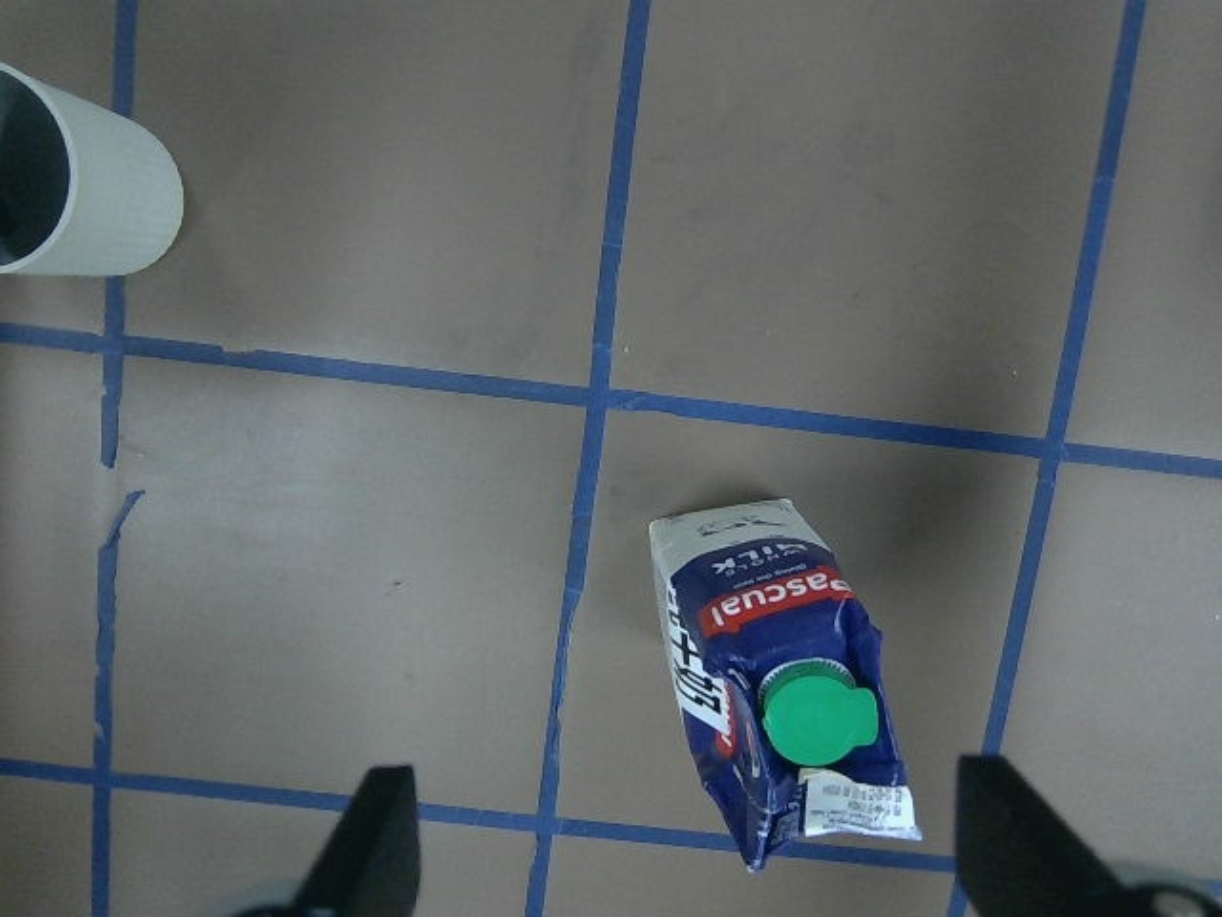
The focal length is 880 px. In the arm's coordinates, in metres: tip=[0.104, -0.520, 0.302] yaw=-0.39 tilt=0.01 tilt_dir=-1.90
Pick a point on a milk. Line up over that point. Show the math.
Milk: pixel (783, 686)
Going straight down, the gripper lands at: (639, 508)
Error right in the picture ≈ 0.040 m
Error up in the picture ≈ -0.027 m
Picture right, in the arm's axes = (cos(yaw), sin(yaw)) = (cos(-0.39), sin(-0.39)) = (0.925, -0.380)
Picture up, in the arm's axes = (-sin(yaw), cos(yaw)) = (0.380, 0.925)
Move = error right × picture right + error up × picture up = 0.040 × (0.925, -0.380) + (-0.027) × (0.380, 0.925) = (0.027, -0.040) m
Target = tip + move = (0.104, -0.520) + (0.027, -0.040) = (0.131, -0.560) m
Distance to move = √(0.027² + (-0.040)²) = 0.048 m
Lined up before the move (within 0.02 m)? 0.048 ≥ 0.02, so no
